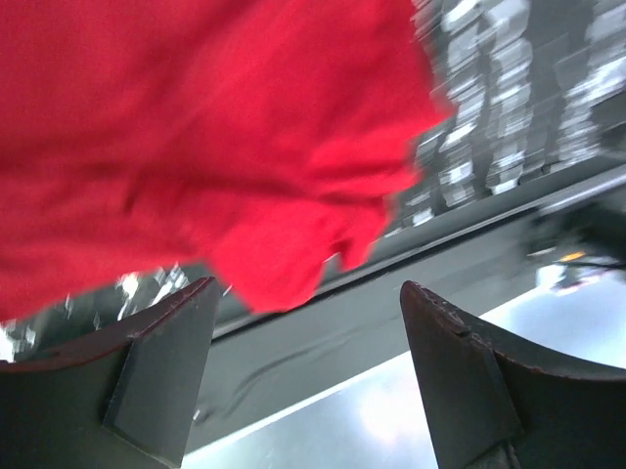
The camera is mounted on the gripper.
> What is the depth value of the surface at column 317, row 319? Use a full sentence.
Relative to the camera, the surface at column 317, row 319 sits at a depth of 0.383 m.
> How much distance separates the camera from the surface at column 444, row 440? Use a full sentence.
The surface at column 444, row 440 has a depth from the camera of 0.102 m.
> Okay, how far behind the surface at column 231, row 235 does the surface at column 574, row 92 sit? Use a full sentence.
Relative to the camera, the surface at column 574, row 92 is deeper than the surface at column 231, row 235 by 0.138 m.
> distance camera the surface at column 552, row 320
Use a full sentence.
The surface at column 552, row 320 lies at roughly 0.565 m from the camera.
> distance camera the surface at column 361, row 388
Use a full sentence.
Seen from the camera, the surface at column 361, row 388 lies at a depth of 0.450 m.
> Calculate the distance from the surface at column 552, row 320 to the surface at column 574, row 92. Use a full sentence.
As the crow flies, the surface at column 552, row 320 to the surface at column 574, row 92 is 0.333 m.
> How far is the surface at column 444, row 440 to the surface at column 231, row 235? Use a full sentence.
The segment joining the surface at column 444, row 440 and the surface at column 231, row 235 has a length of 0.194 m.
